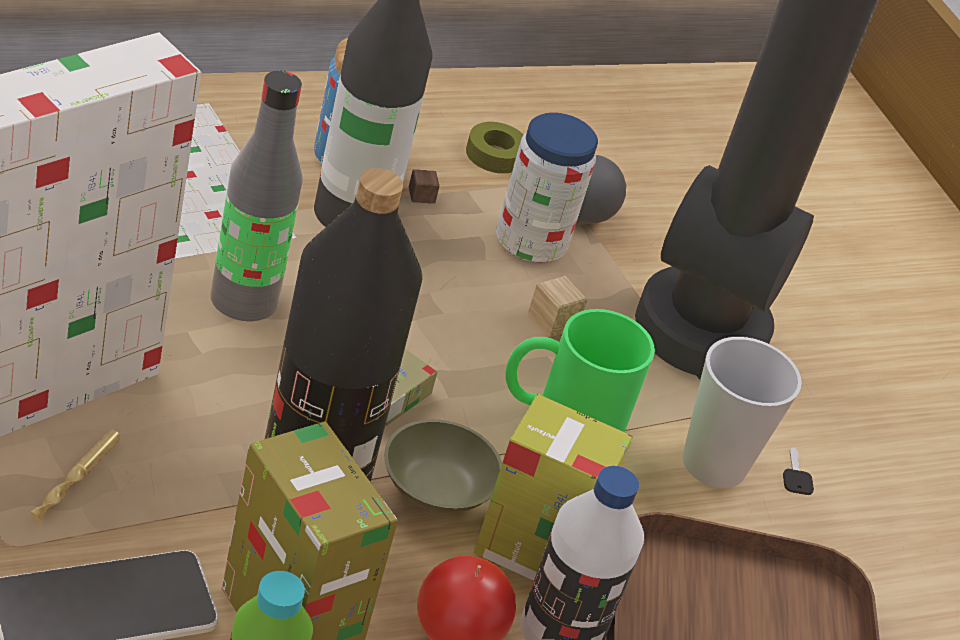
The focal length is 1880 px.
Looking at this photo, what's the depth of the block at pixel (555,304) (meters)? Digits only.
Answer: 1.67
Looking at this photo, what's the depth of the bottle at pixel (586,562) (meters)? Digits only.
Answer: 1.34
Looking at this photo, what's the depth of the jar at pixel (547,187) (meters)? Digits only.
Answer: 1.70
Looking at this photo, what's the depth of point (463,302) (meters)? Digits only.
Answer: 1.70
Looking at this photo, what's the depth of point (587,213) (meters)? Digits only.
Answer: 1.79
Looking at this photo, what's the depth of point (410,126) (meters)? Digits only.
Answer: 1.67
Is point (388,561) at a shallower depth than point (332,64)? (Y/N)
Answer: Y
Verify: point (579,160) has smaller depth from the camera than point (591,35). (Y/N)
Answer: Y
